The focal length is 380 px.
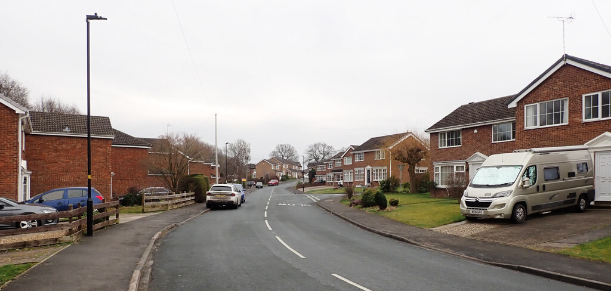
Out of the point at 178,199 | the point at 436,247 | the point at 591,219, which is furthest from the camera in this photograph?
the point at 178,199

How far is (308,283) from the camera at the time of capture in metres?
7.49

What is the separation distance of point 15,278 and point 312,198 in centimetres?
3458

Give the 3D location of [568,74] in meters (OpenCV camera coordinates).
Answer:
(13.22, -3.59, 19.31)

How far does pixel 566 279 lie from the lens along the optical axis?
8.08m

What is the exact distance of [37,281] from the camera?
23.6 feet

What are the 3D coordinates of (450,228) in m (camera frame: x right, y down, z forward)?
(5.77, 3.30, 15.32)

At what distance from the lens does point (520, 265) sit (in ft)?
30.1

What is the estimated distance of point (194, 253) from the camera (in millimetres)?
10797

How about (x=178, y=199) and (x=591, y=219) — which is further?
(x=178, y=199)

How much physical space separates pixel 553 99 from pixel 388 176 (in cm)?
3534

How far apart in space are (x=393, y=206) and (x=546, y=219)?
30.5 ft

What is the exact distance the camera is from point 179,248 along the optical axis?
11.7 meters

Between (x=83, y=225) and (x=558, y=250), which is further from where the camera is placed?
(x=83, y=225)

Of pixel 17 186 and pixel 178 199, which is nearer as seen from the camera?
pixel 17 186

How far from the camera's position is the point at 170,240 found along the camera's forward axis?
13461mm

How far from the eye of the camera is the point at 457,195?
79.9ft

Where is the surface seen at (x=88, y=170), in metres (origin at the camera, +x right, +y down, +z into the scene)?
(-7.29, 0.83, 12.91)

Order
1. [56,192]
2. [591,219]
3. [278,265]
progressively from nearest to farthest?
1. [278,265]
2. [591,219]
3. [56,192]

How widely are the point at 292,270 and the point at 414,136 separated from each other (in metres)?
37.5

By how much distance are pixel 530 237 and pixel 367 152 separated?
48881 millimetres

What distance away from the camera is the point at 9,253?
10055 millimetres

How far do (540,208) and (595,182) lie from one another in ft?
14.8
